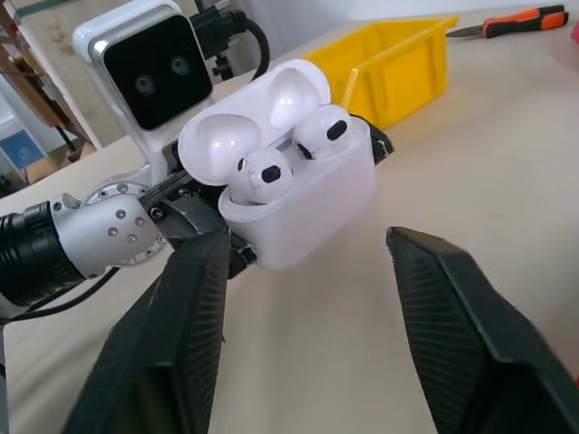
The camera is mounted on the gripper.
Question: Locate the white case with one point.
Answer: x=294, y=182

